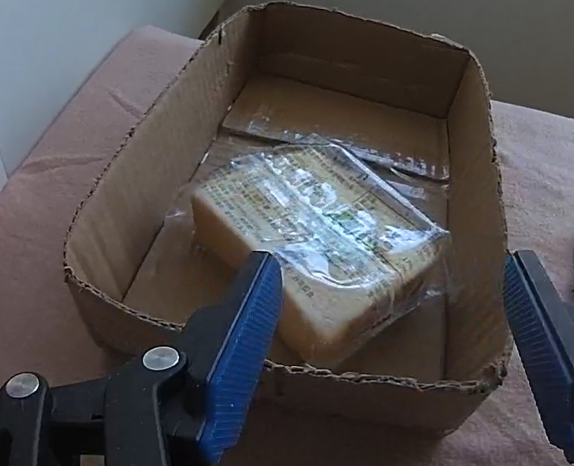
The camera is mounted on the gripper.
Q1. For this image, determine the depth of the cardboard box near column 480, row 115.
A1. The camera is 0.275 metres from the cardboard box near column 480, row 115.

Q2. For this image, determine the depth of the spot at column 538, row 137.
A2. The camera is 0.364 metres from the spot at column 538, row 137.

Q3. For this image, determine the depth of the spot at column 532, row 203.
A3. The camera is 0.312 metres from the spot at column 532, row 203.

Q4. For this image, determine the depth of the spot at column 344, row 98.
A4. The camera is 0.360 metres from the spot at column 344, row 98.

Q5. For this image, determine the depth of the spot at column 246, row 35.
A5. The camera is 0.332 metres from the spot at column 246, row 35.

